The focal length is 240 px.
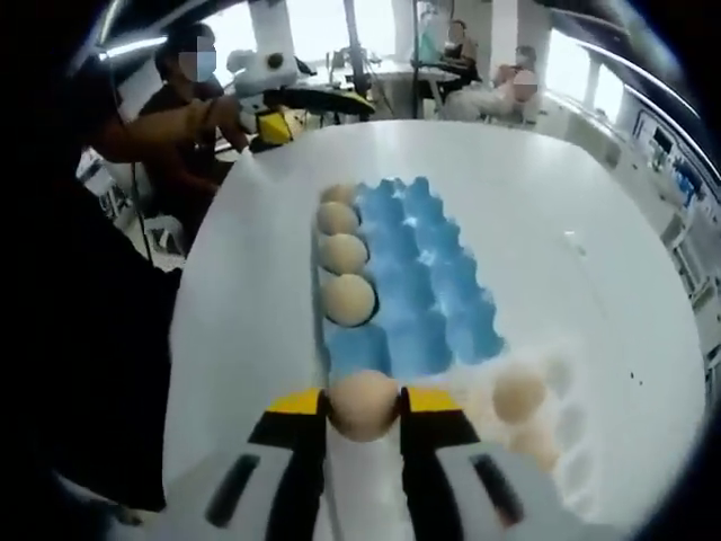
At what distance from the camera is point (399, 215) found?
25.0 centimetres

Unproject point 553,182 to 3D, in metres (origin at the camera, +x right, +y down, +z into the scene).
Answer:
(0.398, -0.199, 0.346)

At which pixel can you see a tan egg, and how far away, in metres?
[363, 404], 0.092 metres

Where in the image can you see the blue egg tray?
(423, 287)

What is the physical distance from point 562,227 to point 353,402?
0.391 m

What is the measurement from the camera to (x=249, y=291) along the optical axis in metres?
0.241

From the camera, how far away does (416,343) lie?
17.7 centimetres

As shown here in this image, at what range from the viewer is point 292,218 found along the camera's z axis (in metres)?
0.305

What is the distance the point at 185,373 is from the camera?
0.188 metres

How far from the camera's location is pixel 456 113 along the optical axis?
1564mm

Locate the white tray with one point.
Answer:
(567, 423)

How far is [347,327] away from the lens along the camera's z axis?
0.181 metres

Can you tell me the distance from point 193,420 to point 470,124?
0.816m

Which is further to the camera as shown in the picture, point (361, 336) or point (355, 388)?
point (361, 336)

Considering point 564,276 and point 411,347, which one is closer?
point 411,347

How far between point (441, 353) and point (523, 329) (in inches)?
4.01

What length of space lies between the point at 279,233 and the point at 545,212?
40.7 cm

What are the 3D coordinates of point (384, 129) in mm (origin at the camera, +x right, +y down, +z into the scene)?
(49, -350, 480)

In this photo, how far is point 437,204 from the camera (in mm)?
259

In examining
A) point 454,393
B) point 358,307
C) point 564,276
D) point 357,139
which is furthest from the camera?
point 357,139
